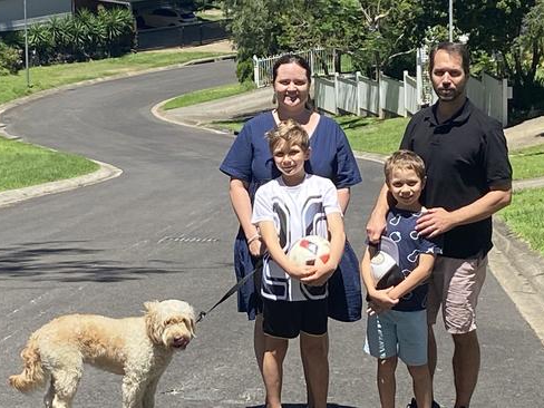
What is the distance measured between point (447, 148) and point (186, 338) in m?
1.69

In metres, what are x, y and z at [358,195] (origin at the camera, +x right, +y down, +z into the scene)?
(1.61, -0.16, 22.23)

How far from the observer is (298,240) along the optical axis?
6.17 metres

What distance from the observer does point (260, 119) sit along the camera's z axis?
6.65m

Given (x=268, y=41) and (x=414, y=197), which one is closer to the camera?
(x=414, y=197)

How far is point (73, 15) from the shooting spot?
74.8 m

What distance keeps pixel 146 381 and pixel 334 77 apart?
1724 inches

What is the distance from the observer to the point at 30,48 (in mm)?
69267

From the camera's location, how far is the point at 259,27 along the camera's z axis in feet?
171

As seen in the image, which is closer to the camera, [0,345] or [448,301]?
[448,301]

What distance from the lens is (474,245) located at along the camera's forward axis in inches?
254

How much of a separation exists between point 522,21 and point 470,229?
3594 cm

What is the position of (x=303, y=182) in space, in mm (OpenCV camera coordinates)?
(167, -114, 6273)

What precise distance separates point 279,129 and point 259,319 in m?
1.15

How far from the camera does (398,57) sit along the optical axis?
4794 cm

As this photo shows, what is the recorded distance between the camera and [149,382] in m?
6.41

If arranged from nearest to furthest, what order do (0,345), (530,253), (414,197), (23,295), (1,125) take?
(414,197) < (0,345) < (23,295) < (530,253) < (1,125)

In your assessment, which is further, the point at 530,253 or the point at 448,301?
the point at 530,253

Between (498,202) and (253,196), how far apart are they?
1341mm

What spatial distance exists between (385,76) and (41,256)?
3298 cm

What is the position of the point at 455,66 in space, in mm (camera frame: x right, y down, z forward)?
(954, -717, 6202)

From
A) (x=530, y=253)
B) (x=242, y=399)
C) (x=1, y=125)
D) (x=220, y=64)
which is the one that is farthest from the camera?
(x=220, y=64)

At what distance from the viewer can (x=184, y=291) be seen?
1141cm
